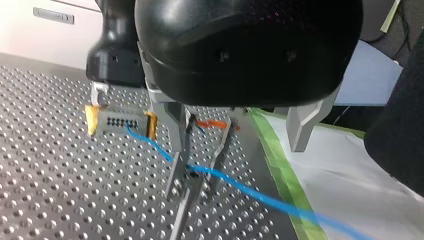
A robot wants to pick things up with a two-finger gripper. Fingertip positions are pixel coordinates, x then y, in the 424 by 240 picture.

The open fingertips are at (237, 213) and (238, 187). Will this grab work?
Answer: No

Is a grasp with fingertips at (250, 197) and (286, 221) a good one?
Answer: No

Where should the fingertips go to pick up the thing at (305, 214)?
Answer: [[278, 200], [282, 227]]

